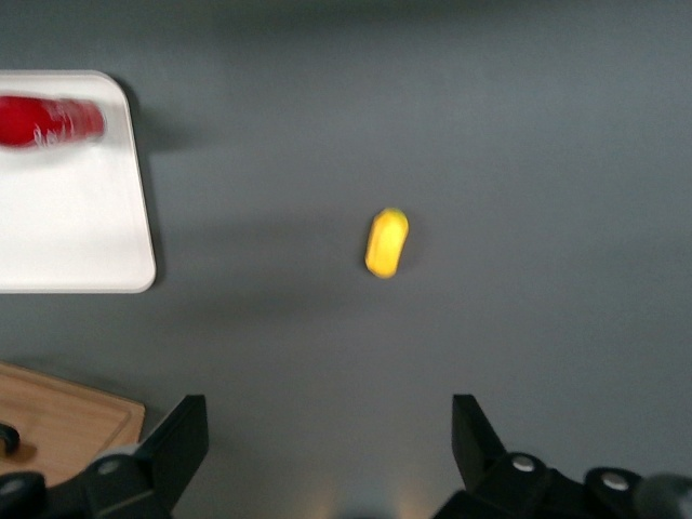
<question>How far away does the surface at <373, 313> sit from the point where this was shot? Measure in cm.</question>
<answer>56.9</answer>
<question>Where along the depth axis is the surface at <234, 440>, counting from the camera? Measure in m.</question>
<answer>0.638</answer>
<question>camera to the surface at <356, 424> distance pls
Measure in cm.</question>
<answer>63.0</answer>
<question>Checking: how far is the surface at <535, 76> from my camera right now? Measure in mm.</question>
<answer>473</answer>
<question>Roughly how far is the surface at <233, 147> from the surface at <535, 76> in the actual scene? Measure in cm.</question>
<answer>36.1</answer>
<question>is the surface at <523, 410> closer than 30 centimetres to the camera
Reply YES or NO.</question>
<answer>NO.</answer>
